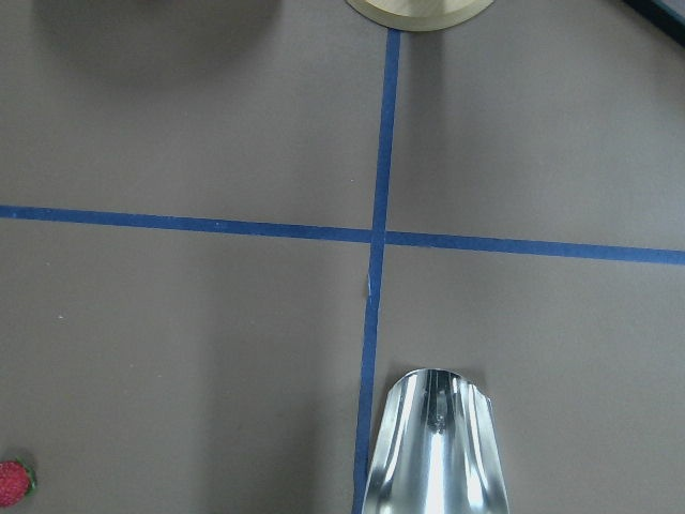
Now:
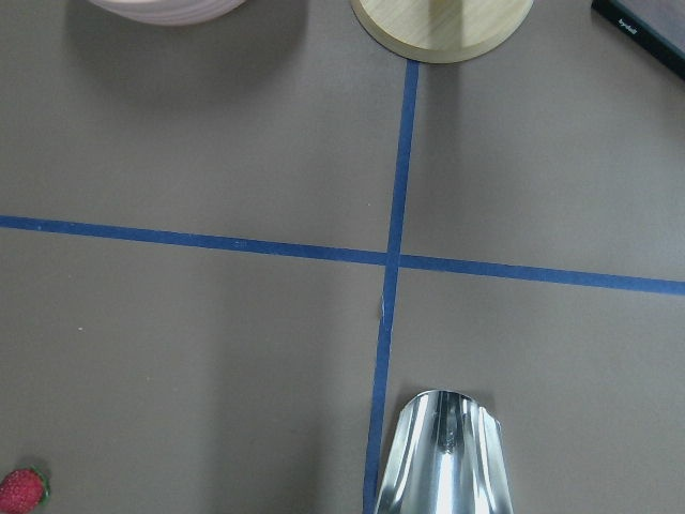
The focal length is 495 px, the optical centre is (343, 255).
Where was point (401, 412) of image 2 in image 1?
[390, 393]
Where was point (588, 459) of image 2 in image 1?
[582, 435]
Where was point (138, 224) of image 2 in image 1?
[116, 208]
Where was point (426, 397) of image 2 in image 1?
[415, 377]
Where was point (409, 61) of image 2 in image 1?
[390, 30]
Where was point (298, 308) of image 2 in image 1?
[282, 290]
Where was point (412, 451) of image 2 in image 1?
[402, 431]
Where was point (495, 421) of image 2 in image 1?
[485, 398]
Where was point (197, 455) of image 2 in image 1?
[184, 442]
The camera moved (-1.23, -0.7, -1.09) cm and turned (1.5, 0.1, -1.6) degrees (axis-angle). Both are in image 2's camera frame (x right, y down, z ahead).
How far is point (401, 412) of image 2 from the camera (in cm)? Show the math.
Match in image 1: (390, 393)
Lens distortion: small
Without the rotation = (390, 393) rotated by (-1.5, -0.1, 1.6) degrees = (385, 408)
Disparity in x = 385 - 401 = -16 px
Pixels from centre = 385 - 343 = 42 px
Depth = (focal length * move right - pixels from centre * move ahead) / disparity = (495 * (-1.23) - 42 * (-1.09)) / (-16) = (-608.85 - (-45.78)) / (-16) = -563.07 / (-16) = 35.2 cm
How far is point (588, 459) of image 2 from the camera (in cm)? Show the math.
Match in image 1: (582, 435)
Lens distortion: small
Without the rotation = (582, 435) rotated by (-1.5, -0.1, 1.6) degrees = (578, 456)
Disparity in x = 578 - 588 = -10 px
Pixels from centre = 578 - 343 = 235 px
Depth = (focal length * move right - pixels from centre * move ahead) / disparity = (495 * (-1.23) - 235 * (-1.09)) / (-10) = (-608.85 - (-256.15)) / (-10) = -352.7 / (-10) = 35.3 cm
